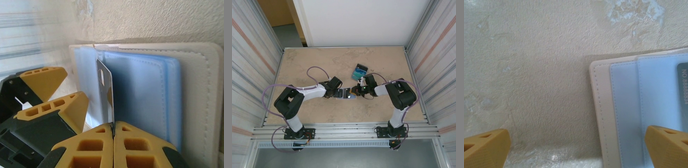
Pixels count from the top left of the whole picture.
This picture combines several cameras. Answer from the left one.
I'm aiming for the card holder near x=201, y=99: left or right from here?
right
